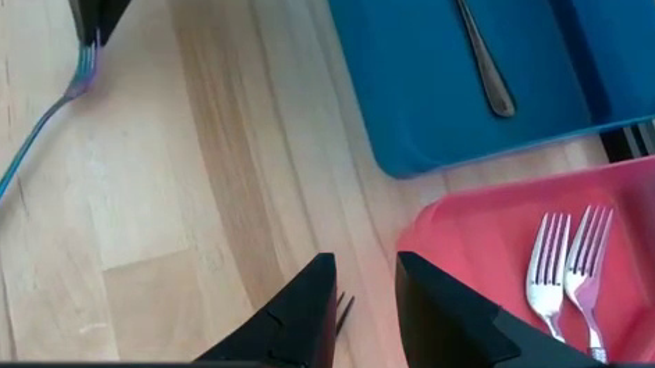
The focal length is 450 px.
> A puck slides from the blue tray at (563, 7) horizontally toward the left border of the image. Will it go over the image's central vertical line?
yes
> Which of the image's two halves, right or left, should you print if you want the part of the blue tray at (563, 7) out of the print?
left
